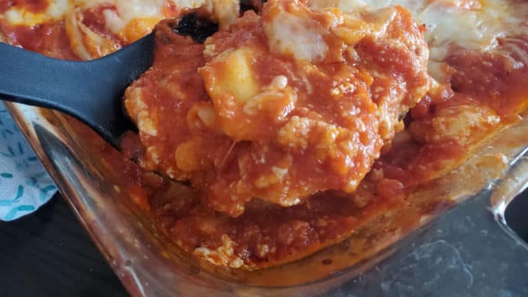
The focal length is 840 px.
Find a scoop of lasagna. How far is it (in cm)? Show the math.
Position in the image: (279, 101)
Edge pixels: (142, 136), (425, 63)
Apparent size = sqrt((425 - 142)^2 + (136 - 63)^2) = 292 px
Physical size: about 11.0 cm
Depth = focal length * physical size / apparent size = 840 * 11.0 / 292 = 31.6 cm
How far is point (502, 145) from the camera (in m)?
0.36
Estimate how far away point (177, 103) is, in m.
0.32
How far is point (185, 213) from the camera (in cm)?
33.9
